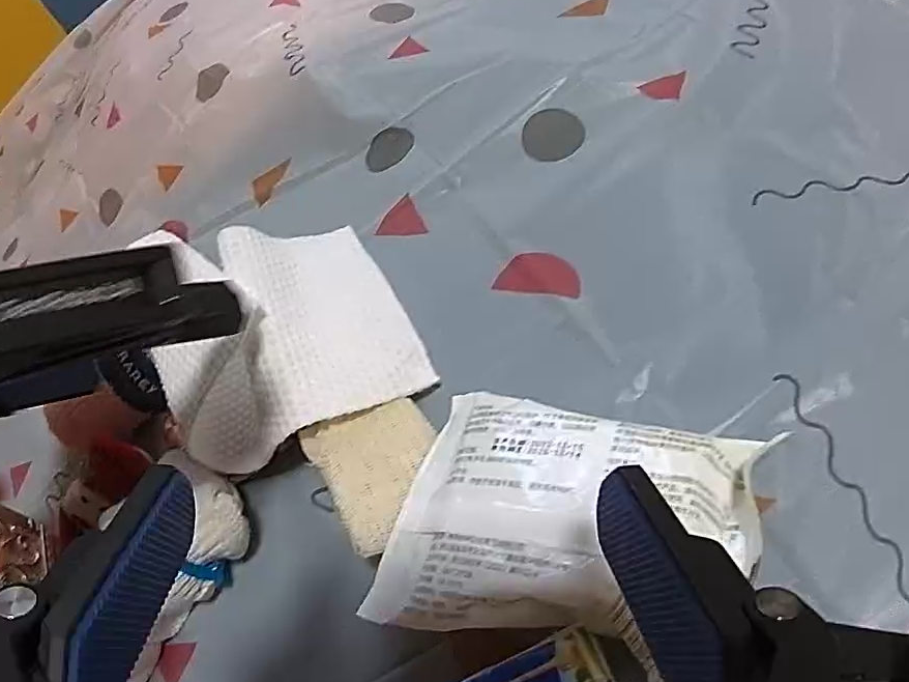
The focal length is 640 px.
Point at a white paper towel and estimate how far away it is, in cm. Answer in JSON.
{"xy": [330, 346], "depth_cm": 24.6}
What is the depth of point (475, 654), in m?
0.18
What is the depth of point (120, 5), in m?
0.66
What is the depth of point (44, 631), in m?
0.07
